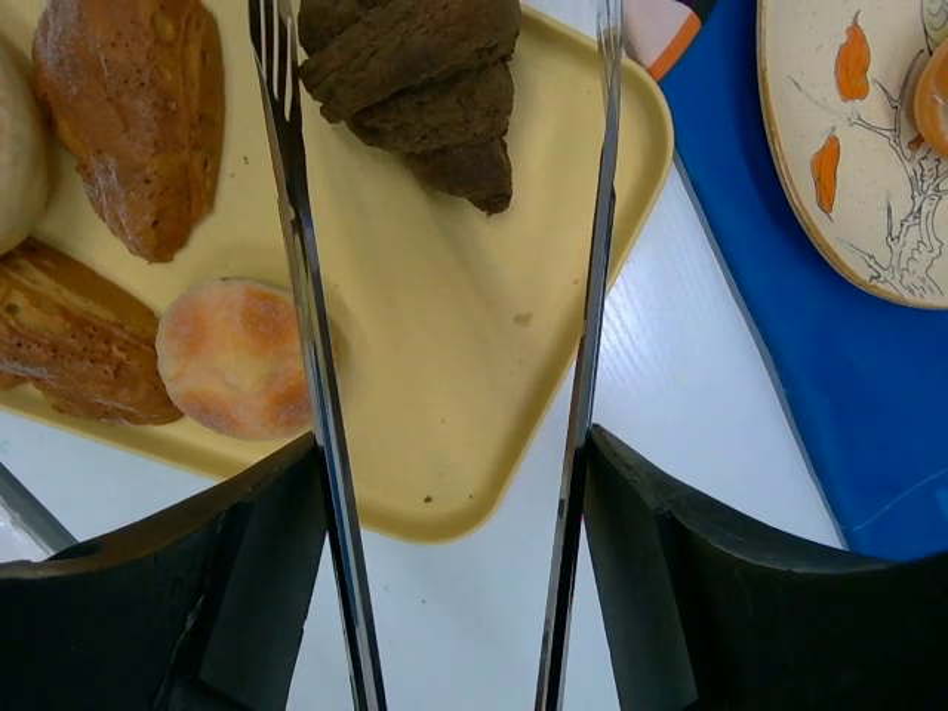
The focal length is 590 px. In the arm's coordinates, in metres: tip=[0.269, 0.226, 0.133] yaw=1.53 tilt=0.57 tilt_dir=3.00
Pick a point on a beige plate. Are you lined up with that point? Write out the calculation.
Beige plate: at (455, 302)
Going straight down, the gripper lands at: (450, 331)
Error right in the picture ≈ 0.002 m
Error up in the picture ≈ 0.013 m
Picture right, in the arm's axes = (cos(yaw), sin(yaw)) = (cos(1.53), sin(1.53)) = (0.041, 0.999)
Picture up, in the arm's axes = (-sin(yaw), cos(yaw)) = (-0.999, 0.041)
Move = error right × picture right + error up × picture up = 0.002 × (0.041, 0.999) + 0.013 × (-0.999, 0.041) = (-0.013, 0.003) m
New position = tip + move = (0.269, 0.226) + (-0.013, 0.003) = (0.256, 0.229) m
Length of the move = √((-0.013)² + 0.003²) = 0.013 m
Lined up (within 0.02 m)? 0.013 < 0.02, so yes
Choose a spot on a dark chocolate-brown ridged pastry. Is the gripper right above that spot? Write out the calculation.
Dark chocolate-brown ridged pastry: at (412, 73)
Going straight down, the gripper lands at: (450, 331)
Error right in the picture ≈ -0.009 m
Error up in the picture ≈ 0.093 m
Picture right, in the arm's axes = (cos(yaw), sin(yaw)) = (cos(1.53), sin(1.53)) = (0.041, 0.999)
Picture up, in the arm's axes = (-sin(yaw), cos(yaw)) = (-0.999, 0.041)
Move = error right × picture right + error up × picture up = -0.009 × (0.041, 0.999) + 0.093 × (-0.999, 0.041) = (-0.093, -0.005) m
New position = tip + move = (0.269, 0.226) + (-0.093, -0.005) = (0.176, 0.221) m
Length of the move = √((-0.093)² + (-0.005)²) = 0.093 m
Lined up (within 0.02 m)? 0.093 ≥ 0.02, so no
